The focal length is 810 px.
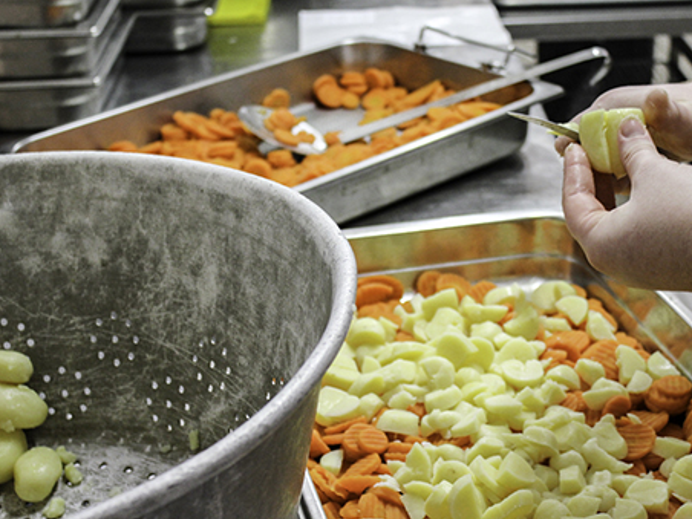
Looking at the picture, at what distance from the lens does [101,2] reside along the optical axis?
1856 millimetres

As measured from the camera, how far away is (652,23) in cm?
265

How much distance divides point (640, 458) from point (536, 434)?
0.15m

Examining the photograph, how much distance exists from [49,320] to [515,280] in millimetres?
788

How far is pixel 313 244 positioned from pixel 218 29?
1889 millimetres

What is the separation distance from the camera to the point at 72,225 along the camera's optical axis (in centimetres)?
90

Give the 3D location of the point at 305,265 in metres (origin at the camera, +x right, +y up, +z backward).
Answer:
(-0.04, -0.01, -0.72)

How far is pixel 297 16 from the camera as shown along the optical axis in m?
2.54

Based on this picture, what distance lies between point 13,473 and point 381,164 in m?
0.76

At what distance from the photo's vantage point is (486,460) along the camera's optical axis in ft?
3.19

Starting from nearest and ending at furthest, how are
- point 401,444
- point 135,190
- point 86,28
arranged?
point 135,190 → point 401,444 → point 86,28

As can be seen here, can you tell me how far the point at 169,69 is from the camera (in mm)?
2169

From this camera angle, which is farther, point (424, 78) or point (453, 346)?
point (424, 78)

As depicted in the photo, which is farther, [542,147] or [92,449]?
[542,147]

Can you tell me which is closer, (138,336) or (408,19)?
(138,336)

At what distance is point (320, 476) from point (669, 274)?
471 millimetres

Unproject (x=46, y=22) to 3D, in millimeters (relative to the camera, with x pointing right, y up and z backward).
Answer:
(-607, 482, -1669)

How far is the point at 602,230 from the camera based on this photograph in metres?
0.84

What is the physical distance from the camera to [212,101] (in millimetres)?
1778

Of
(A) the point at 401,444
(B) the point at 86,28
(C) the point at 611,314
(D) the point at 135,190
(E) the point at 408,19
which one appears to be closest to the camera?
(D) the point at 135,190

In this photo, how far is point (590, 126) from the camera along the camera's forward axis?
947 mm

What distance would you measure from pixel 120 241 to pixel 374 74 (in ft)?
3.78

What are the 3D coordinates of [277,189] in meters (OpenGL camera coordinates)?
(-0.06, 0.07, -0.75)
